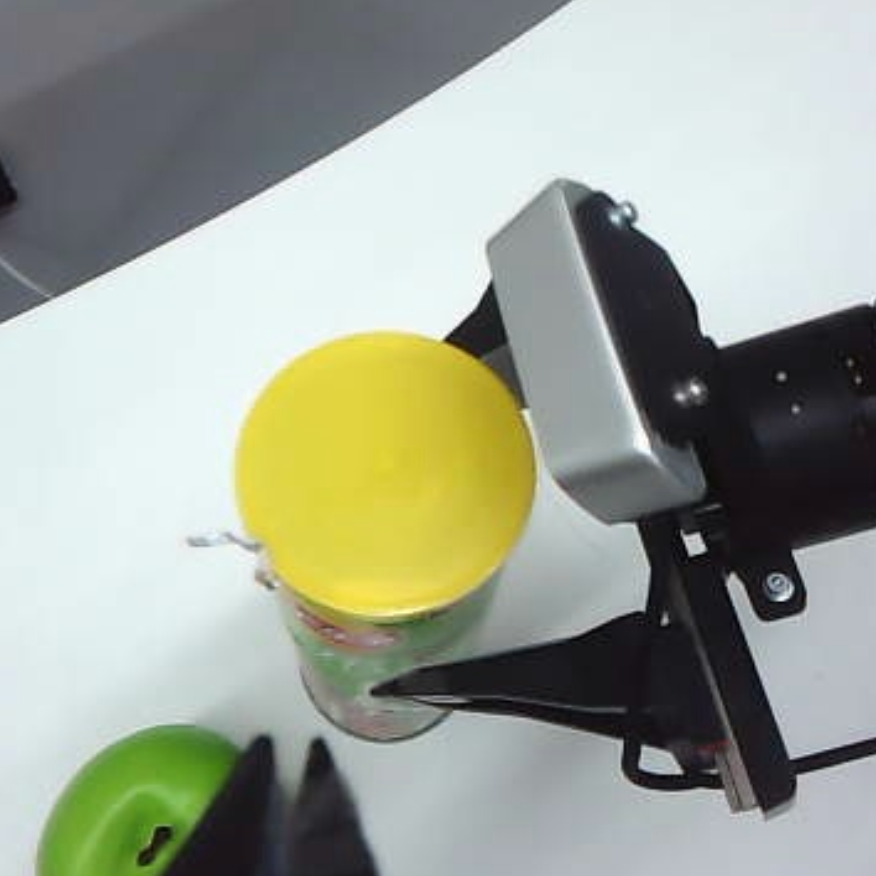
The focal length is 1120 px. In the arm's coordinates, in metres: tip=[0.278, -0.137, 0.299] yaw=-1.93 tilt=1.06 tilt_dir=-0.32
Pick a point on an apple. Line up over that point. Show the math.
Apple: at (132, 857)
Where the gripper would land: below the image
Offset right in the image ≈ -0.086 m
Offset up in the image ≈ 0.027 m
Image right, in the arm's axes = (cos(yaw), sin(yaw)) = (cos(-1.93), sin(-1.93)) = (-0.352, -0.936)
Image up, in the arm's axes = (-sin(yaw), cos(yaw)) = (0.936, -0.352)
Move = offset right × image right + offset up × image up = -0.086 × (-0.352, -0.936) + 0.027 × (0.936, -0.352) = (0.056, 0.071) m
Goal = tip + move = (0.278, -0.137) + (0.056, 0.071) = (0.334, -0.066) m
Distance to move = √(0.056² + 0.071²) = 0.090 m
Lined up already (within 0.02 m)? 0.090 ≥ 0.02, so no
